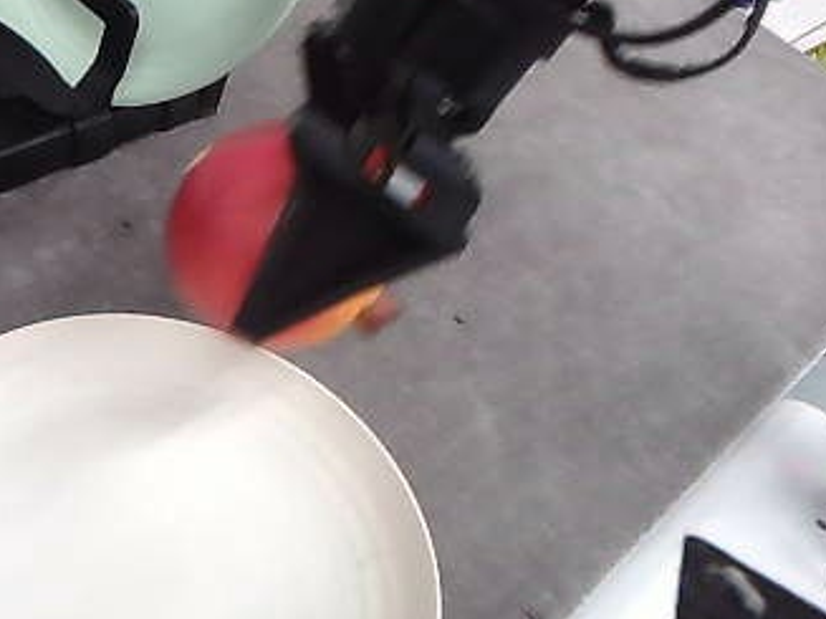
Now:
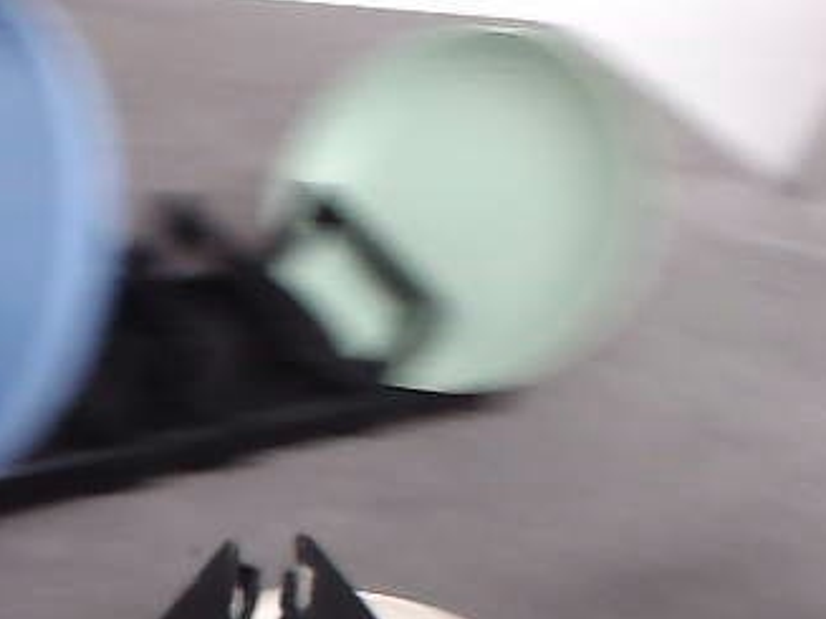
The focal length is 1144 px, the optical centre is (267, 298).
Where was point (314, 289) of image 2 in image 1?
[17, 12]
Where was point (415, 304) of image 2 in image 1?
[111, 17]
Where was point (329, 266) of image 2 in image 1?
out of view
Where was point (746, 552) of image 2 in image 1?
hidden
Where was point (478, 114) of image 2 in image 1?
out of view
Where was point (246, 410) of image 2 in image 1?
out of view
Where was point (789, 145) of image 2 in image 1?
out of view
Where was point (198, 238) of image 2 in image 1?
out of view
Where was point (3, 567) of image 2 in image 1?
out of view
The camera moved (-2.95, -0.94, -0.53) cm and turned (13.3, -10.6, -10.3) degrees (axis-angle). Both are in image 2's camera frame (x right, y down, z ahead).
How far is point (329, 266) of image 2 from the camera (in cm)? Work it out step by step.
Match in image 1: out of view, so can't triangulate
Depth: about 62.4 cm
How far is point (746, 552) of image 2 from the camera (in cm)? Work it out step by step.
Match in image 1: hidden, so can't triangulate
Depth: about 60.0 cm
